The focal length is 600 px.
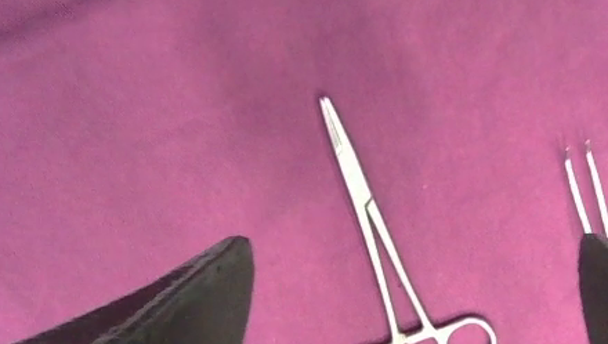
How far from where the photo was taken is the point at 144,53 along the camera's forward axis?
0.678 feet

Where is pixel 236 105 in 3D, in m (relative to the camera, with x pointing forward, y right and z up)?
(0.213, -0.022, 0.023)

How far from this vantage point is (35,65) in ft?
0.688

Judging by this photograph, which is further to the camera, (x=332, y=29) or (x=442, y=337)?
(x=442, y=337)

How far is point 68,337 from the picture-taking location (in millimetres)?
94

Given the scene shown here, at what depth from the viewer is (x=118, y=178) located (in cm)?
22.6

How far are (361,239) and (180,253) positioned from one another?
0.224ft

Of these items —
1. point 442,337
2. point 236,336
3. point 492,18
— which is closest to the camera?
point 236,336

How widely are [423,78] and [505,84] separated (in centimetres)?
3.0

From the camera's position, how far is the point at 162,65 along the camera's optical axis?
0.683 feet

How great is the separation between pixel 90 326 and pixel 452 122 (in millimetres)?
148

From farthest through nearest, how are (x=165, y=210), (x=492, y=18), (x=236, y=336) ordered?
(x=165, y=210) > (x=492, y=18) > (x=236, y=336)

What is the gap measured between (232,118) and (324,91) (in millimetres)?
33

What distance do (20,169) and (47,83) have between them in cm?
3.4

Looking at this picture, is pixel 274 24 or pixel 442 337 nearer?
pixel 274 24

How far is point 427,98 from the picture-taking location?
0.209 meters

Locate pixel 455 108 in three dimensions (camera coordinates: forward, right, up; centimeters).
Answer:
(21.0, 5.4, 2.3)

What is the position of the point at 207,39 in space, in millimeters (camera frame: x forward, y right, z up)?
(204, -30, 43)

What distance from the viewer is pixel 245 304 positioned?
0.149 m

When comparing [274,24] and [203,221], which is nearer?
[274,24]

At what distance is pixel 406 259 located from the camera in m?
0.237

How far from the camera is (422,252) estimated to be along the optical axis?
23.5 centimetres
